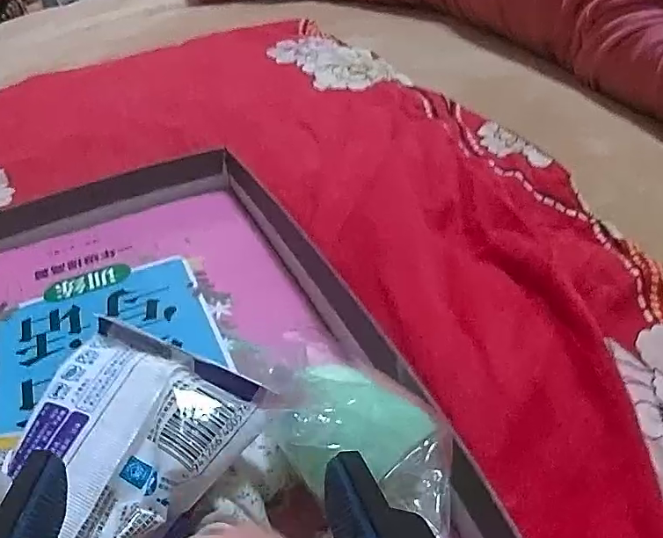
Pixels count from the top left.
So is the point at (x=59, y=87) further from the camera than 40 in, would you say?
no
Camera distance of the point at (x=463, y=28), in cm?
74.3 cm
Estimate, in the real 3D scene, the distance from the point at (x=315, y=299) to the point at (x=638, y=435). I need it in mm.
161 mm
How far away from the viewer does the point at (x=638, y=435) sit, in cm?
18.6 cm
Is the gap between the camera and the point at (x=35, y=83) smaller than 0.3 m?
no
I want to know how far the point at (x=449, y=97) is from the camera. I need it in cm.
49.9 cm
